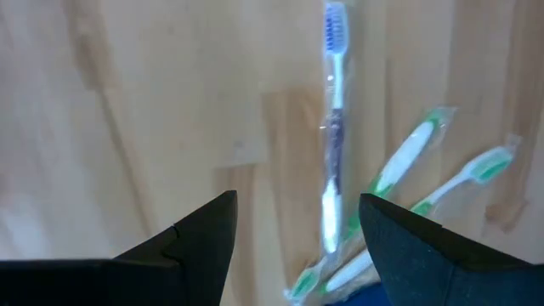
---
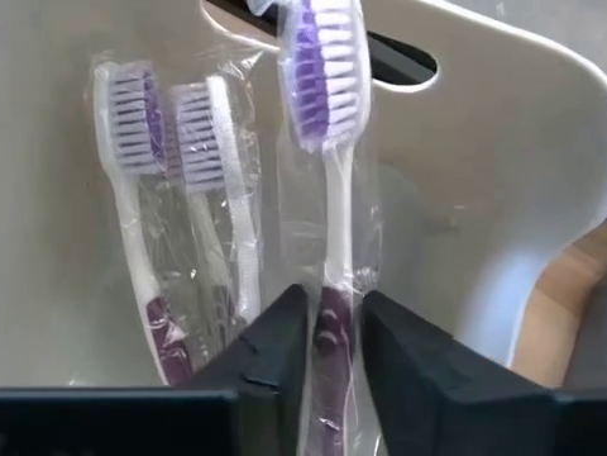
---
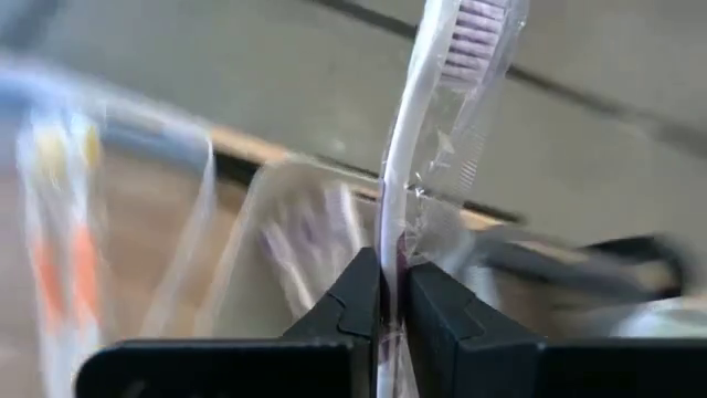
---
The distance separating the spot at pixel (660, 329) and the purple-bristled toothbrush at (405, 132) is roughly 31.1 centimetres.
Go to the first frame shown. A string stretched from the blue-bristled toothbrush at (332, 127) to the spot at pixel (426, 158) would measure 7.9 centimetres.
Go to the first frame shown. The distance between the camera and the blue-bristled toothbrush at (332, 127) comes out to 19.6 centimetres.
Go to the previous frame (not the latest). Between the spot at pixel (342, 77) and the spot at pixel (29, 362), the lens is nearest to the spot at pixel (342, 77).
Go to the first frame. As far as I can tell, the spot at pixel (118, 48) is 16.7 centimetres from the camera.
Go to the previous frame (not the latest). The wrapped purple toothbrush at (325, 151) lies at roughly 9.9 centimetres from the camera.
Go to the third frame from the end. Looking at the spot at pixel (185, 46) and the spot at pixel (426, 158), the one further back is the spot at pixel (426, 158).
